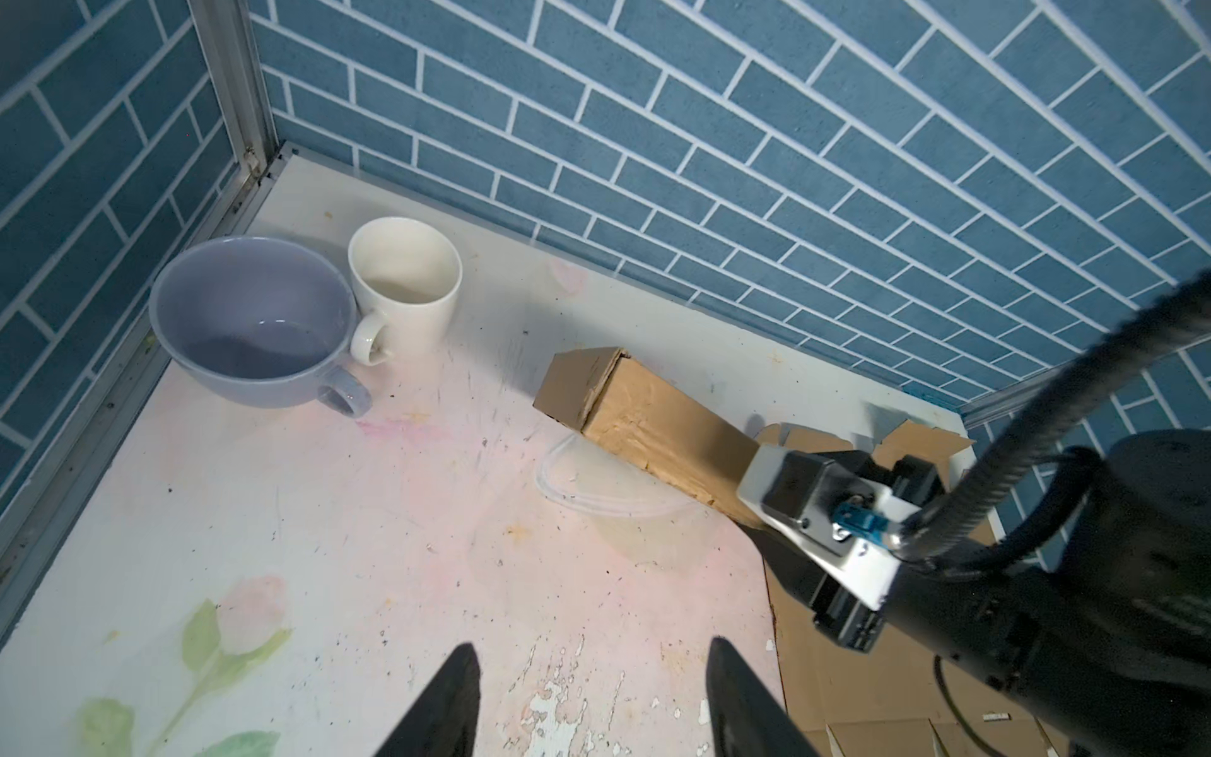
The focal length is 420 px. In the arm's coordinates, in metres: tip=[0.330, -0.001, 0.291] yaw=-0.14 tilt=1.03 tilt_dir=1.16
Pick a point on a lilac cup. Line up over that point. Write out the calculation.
Lilac cup: at (250, 320)
Spot straight below the gripper: (432, 665)
Offset right in the picture ≈ -0.183 m
Offset up in the picture ≈ 0.233 m
Picture right, in the arm's axes = (cos(yaw), sin(yaw)) = (cos(-0.14), sin(-0.14)) = (0.990, -0.140)
Picture up, in the arm's axes = (-sin(yaw), cos(yaw)) = (0.140, 0.990)
Move = offset right × picture right + offset up × picture up = -0.183 × (0.990, -0.140) + 0.233 × (0.140, 0.990) = (-0.149, 0.256) m
New position = tip + move = (0.330, -0.001) + (-0.149, 0.256) = (0.181, 0.255) m
Length of the move = √((-0.149)² + 0.256²) = 0.296 m
Lined up already (within 0.02 m)? 0.296 ≥ 0.02, so no
